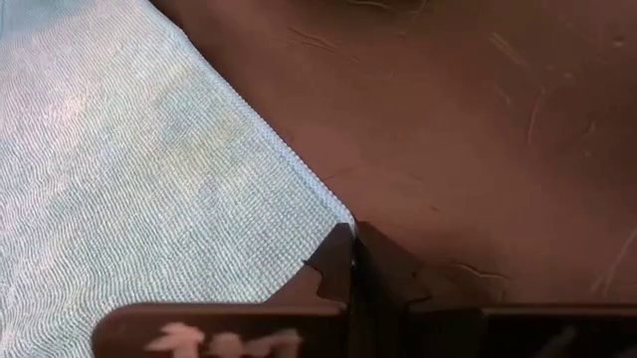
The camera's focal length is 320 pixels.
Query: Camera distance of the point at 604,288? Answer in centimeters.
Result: Roughly 8.3 cm.
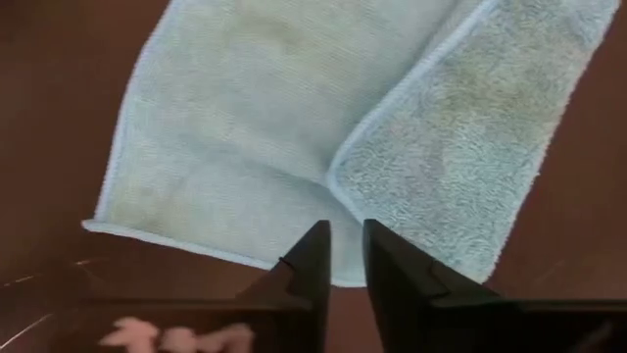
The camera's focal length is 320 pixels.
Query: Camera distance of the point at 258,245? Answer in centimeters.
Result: Roughly 17.0 cm.
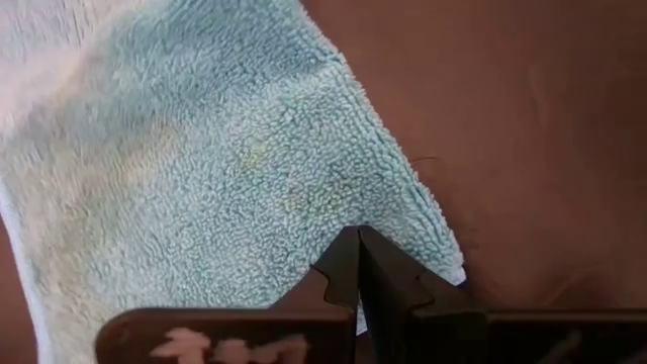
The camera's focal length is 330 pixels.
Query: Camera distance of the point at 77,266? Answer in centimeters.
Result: Roughly 10.9 cm.
